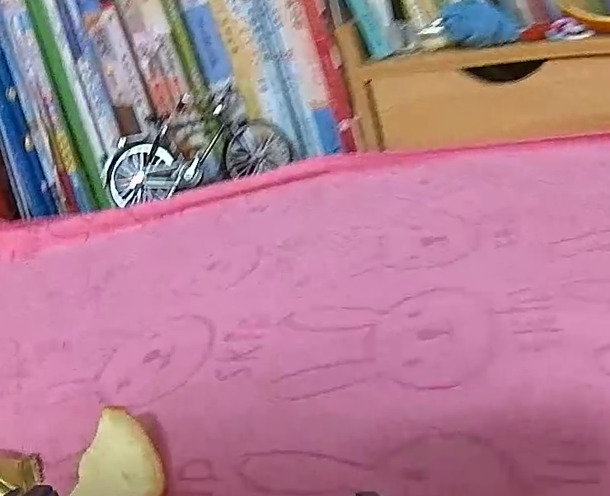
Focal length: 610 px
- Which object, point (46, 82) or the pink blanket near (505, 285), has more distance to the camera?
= point (46, 82)
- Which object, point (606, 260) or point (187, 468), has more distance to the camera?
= point (606, 260)
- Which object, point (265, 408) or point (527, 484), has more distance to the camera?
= point (265, 408)
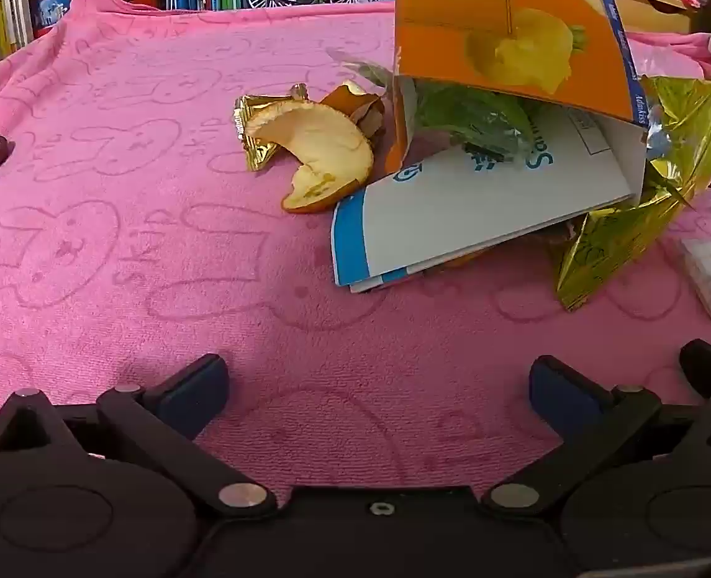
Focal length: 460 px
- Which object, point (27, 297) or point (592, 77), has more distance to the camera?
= point (27, 297)
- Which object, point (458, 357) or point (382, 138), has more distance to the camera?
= point (382, 138)
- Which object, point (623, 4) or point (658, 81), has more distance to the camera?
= point (623, 4)
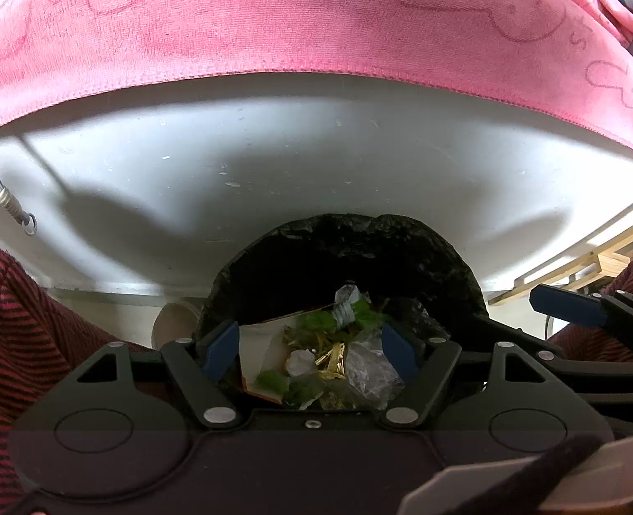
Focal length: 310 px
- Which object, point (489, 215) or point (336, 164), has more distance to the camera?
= point (489, 215)
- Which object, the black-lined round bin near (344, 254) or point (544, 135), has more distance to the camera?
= black-lined round bin near (344, 254)
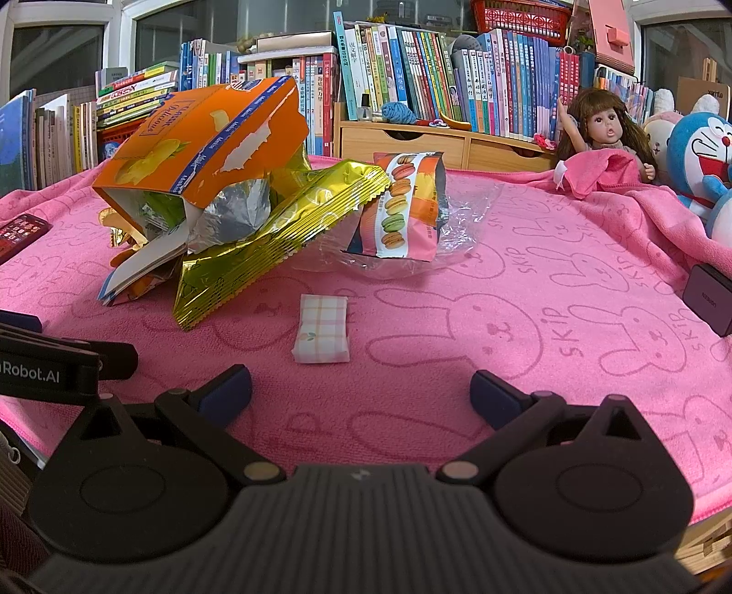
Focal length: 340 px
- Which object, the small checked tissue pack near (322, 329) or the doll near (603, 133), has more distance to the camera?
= doll
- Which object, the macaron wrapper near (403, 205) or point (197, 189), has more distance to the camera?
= macaron wrapper near (403, 205)
